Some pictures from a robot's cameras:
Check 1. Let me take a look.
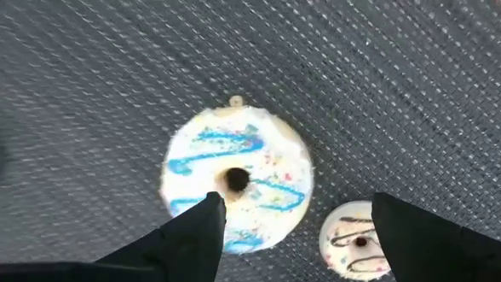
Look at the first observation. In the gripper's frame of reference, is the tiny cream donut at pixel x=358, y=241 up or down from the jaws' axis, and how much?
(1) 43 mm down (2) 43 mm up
(1) 43 mm down

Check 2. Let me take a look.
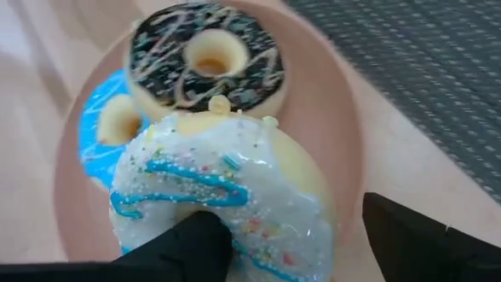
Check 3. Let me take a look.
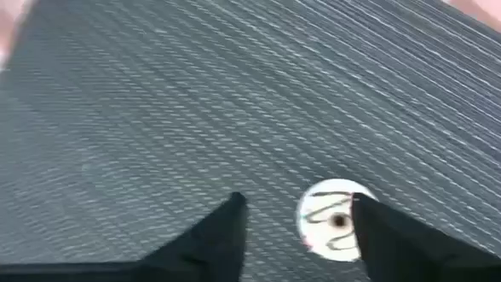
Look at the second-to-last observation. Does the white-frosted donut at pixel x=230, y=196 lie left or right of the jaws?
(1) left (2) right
(1) left

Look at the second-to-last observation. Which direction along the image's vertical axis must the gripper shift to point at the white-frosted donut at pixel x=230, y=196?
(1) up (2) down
(1) up

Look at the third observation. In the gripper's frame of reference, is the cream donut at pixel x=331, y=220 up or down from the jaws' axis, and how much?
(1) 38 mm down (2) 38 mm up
(1) 38 mm down

